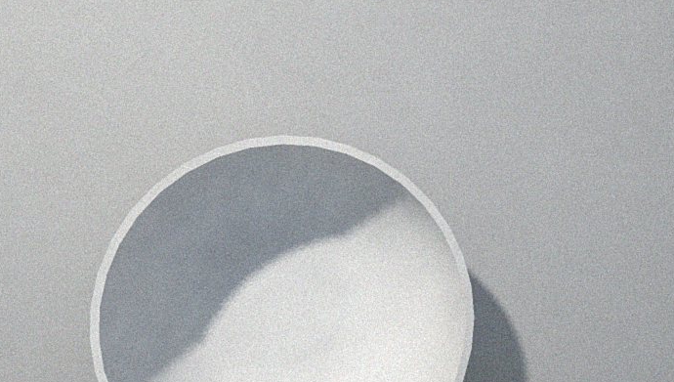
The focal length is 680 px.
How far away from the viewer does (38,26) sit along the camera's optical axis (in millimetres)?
256

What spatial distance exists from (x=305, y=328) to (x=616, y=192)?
144 mm

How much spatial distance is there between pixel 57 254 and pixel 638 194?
9.51 inches

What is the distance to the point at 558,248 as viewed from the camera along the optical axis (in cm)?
28.8

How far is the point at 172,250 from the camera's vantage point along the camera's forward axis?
0.839ft

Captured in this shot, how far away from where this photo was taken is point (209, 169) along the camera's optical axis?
23.7 cm

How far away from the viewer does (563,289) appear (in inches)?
11.42

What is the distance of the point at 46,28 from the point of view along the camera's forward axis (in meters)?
0.256

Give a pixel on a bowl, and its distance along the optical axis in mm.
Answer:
(282, 298), 272 mm

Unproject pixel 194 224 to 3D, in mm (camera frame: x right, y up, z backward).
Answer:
(-54, -13, -257)

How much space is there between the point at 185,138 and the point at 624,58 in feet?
0.604

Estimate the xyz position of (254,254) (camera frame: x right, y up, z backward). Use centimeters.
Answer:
(-3.3, -2.5, -26.9)

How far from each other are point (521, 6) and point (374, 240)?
4.44 inches

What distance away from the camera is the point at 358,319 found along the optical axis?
0.276 metres

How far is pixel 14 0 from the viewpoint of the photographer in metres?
0.254

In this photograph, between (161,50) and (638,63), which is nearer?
(161,50)
